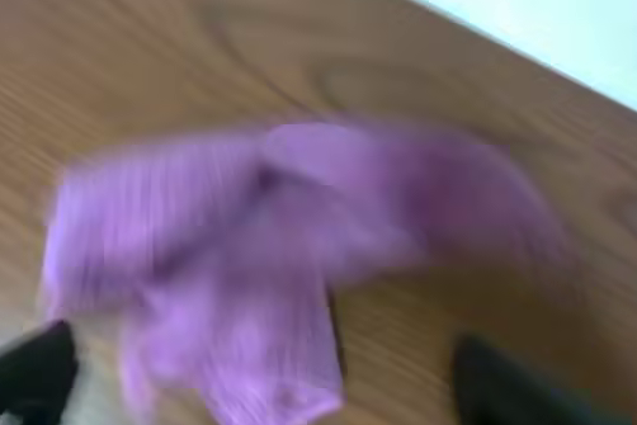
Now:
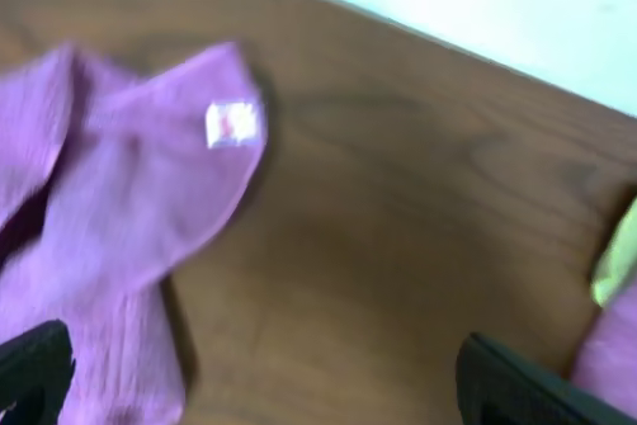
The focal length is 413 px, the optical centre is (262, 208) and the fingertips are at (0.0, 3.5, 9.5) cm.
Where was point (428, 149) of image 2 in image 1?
[577, 198]
